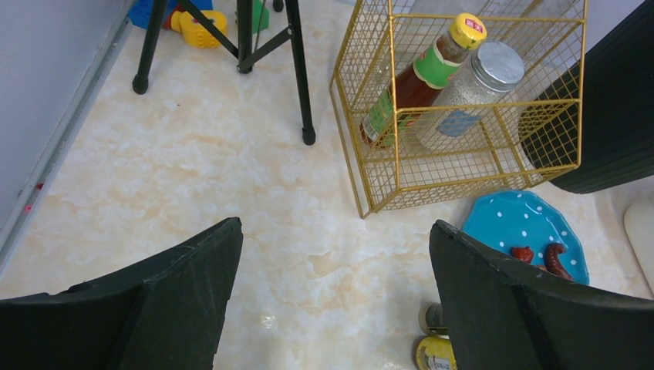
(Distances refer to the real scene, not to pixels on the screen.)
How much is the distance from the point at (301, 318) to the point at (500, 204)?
32.9 centimetres
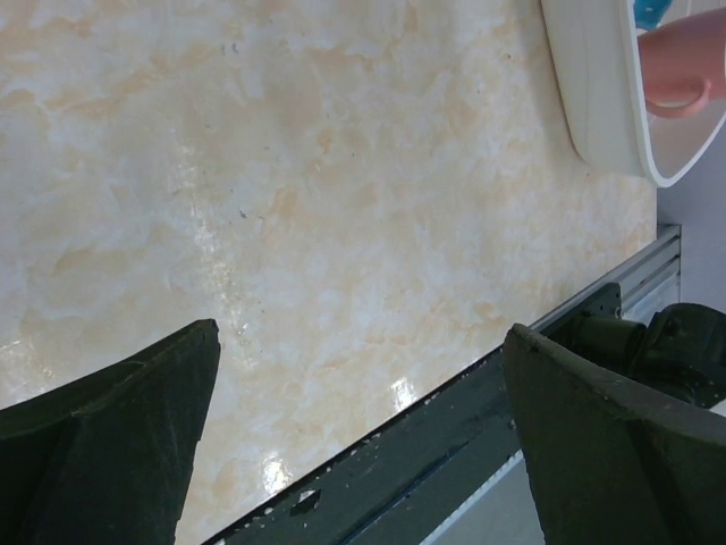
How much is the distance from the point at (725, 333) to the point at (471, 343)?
21.8 centimetres
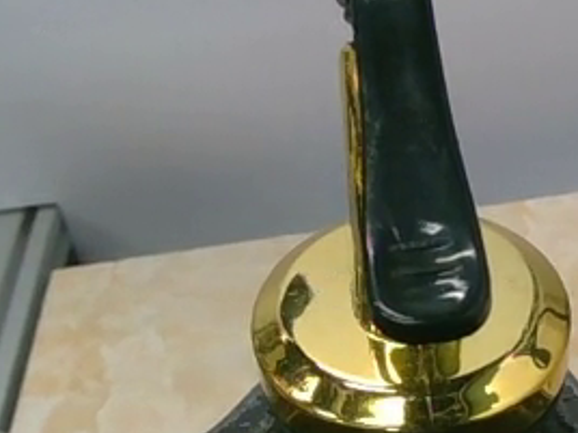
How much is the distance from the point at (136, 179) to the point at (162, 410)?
16.9 centimetres
